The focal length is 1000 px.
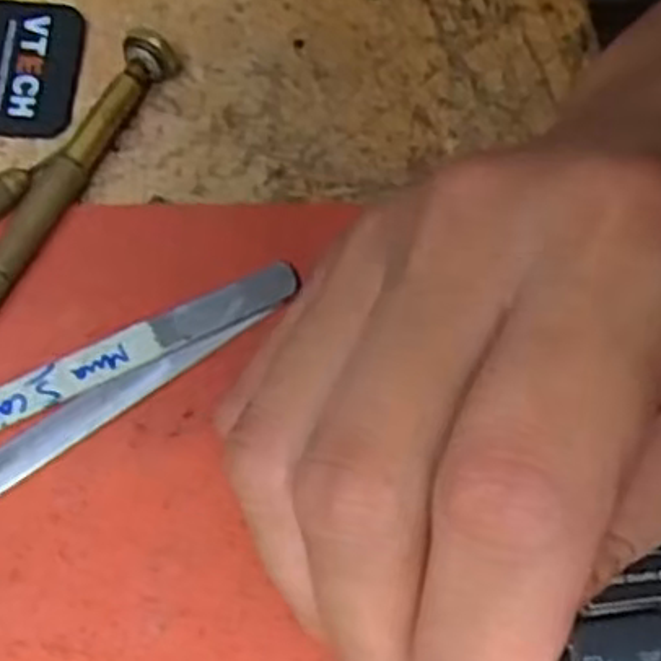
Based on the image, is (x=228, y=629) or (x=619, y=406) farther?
(x=228, y=629)

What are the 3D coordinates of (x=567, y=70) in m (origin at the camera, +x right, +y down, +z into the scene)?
(0.062, -0.068, 0.271)

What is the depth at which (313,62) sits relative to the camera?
0.883 ft

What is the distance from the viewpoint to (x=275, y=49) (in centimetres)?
27.0

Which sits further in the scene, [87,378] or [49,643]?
[87,378]

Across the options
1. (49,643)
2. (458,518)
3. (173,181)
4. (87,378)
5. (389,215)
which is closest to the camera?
(458,518)

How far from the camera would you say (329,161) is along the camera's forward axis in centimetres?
25.7

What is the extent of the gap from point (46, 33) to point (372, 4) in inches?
3.45

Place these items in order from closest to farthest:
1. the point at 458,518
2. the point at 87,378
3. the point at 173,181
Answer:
the point at 458,518
the point at 87,378
the point at 173,181

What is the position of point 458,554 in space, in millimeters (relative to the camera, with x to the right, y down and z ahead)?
(16, 29, 128)

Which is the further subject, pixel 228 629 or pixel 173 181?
pixel 173 181

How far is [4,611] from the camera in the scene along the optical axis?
0.204 metres

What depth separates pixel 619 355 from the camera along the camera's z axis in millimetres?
133

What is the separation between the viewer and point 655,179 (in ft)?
0.468

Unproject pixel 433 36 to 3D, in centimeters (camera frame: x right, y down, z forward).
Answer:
(2.7, -7.9, 27.4)

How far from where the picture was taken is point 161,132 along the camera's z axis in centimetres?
25.8

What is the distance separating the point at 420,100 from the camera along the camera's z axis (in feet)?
0.871

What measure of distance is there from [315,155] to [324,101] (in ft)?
0.054

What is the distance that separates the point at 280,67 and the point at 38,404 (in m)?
0.112

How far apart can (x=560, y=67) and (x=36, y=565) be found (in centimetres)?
18.4

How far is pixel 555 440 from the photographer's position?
12.6 centimetres

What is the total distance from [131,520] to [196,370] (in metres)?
0.037

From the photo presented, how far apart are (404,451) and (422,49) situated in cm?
16.1
